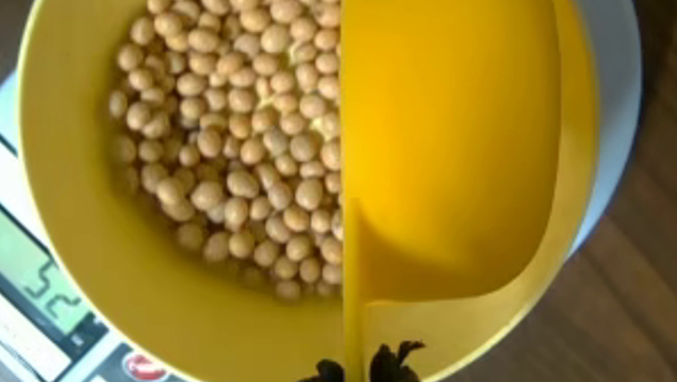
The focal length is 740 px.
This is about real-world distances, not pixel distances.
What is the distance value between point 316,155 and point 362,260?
9.2cm

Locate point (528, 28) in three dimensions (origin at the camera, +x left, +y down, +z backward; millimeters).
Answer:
(-25, -22, -97)

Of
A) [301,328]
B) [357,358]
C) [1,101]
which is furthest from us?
[1,101]

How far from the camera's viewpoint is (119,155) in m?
0.18

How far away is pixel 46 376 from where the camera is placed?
238mm

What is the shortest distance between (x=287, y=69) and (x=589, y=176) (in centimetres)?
7.9

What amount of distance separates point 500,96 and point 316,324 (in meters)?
0.10

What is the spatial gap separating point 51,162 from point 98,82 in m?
0.02

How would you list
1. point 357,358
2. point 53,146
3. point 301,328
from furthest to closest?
point 301,328 > point 53,146 > point 357,358

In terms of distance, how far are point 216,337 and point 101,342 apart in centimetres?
7.6

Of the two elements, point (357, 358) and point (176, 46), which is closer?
point (357, 358)

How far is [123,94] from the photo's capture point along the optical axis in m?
0.18

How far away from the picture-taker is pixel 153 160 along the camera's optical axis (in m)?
0.18

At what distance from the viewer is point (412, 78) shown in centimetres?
9.3

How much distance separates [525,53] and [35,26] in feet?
0.34

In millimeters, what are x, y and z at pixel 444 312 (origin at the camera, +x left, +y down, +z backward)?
(-23, 26, -159)

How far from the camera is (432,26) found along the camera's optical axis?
0.09 metres

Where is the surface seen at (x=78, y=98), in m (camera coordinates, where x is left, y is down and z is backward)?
(0.060, -0.021, -0.168)

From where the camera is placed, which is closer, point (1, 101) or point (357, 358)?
point (357, 358)

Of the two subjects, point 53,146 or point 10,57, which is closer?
point 53,146

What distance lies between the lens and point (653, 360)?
238 millimetres

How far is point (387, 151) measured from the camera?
3.68 inches

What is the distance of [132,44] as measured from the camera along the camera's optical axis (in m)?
0.18
